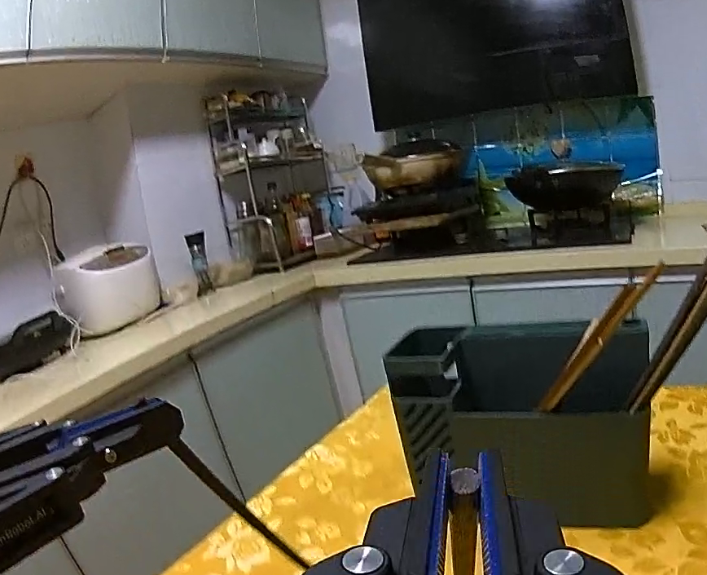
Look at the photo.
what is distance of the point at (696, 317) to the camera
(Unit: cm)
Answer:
Around 28.8 cm
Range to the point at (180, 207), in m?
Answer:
Around 1.467 m
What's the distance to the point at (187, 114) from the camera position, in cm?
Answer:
Around 147.9 cm
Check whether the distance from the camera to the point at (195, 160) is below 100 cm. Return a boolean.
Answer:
False
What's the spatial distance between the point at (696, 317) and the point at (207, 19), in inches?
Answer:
Around 58.4 in
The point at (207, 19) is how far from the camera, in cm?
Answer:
Around 131.0 cm
